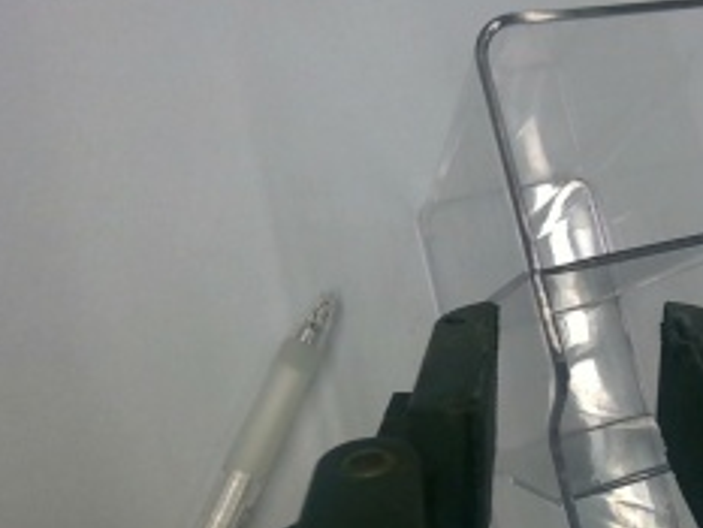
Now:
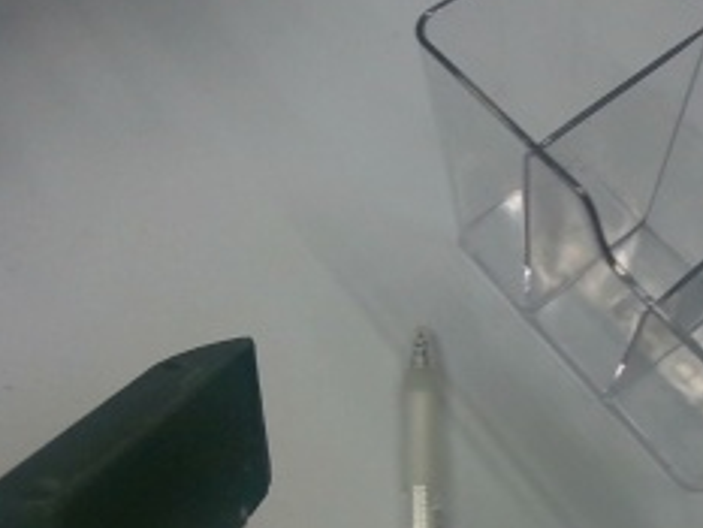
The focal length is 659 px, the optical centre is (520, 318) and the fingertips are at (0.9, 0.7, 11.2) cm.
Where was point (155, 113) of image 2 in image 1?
out of view
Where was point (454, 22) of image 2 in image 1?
[527, 40]
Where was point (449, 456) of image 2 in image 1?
[292, 447]
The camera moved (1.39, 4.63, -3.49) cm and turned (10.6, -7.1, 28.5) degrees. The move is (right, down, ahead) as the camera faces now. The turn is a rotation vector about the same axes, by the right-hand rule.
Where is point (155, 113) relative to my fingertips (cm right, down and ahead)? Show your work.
Match in image 1: out of view, so can't triangulate
Estimated depth: about 27.3 cm
Right of the camera: about -15.3 cm
Down from the camera: about -8.6 cm
From the fingertips = (right, down, depth) - fingertips = (-15.3, -8.6, 27.3) - (0.9, 0.7, 11.2) = (-16.2, -9.3, 16.1) cm
Would the fingertips close on that exact spot? no
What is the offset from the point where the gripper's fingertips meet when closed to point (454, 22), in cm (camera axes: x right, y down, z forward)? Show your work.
Match in image 1: (527, 40)
Lens distortion: small
Without the rotation = (527, 40) rotated by (-10.6, 7.1, -28.5) degrees = (506, 180)
Disparity in y = 180 - 22 = 158 px
Pixels from centre = 180 - 318 = -138 px
Depth = (focal length * move down - pixels from centre * move ahead) / disparity = (659 * 4.63 - (-138) * (-3.49)) / 158 = (3051.17 - 481.62) / 158 = 2569.55 / 158 = 16.3 cm
Right of the camera = (x - centre x) * depth / focal length = (454 - 520) * 16.3 / 659 = -1.6 cm
Down from the camera = (y - centre y) * depth / focal length = (22 - 318) * 16.3 / 659 = -7.3 cm
From the fingertips = (right, down, depth) - fingertips = (-1.6, -7.3, 16.3) - (0.9, 0.7, 11.2) = (-2.5, -8.0, 5.1) cm
Would the fingertips close on that exact spot? no
